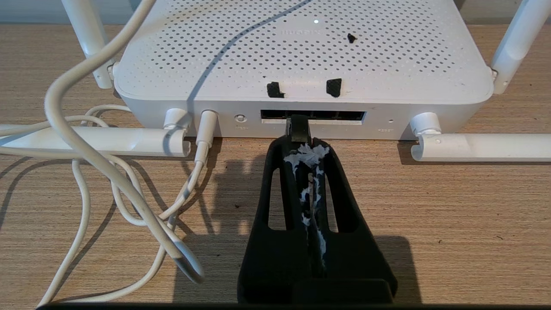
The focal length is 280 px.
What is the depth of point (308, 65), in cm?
14.8
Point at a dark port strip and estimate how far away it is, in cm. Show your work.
Position in the image: (335, 116)
Edge pixels: (261, 114), (364, 116)
Size in pixels = √((364 - 261)² + (116 - 114)²) = 103 px
Actual size ≈ 5.6 cm
Depth = focal length × actual size / size in pixels = 280 × 5.6 / 103 = 15.2 cm
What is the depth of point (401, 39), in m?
0.157
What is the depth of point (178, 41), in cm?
15.9
